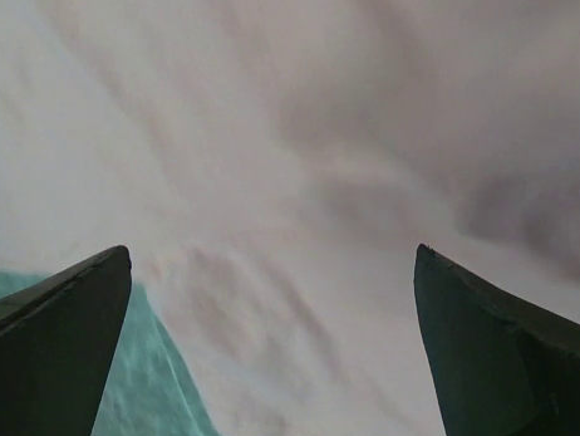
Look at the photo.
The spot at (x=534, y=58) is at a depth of 137 millimetres.
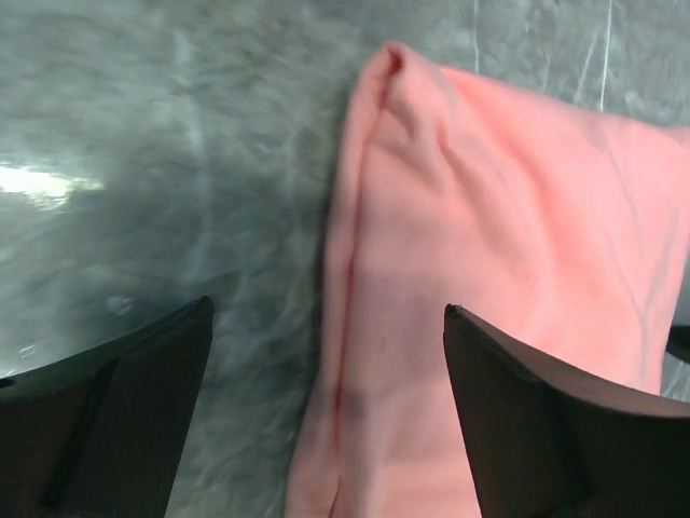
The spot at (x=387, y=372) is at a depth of 169 millimetres.
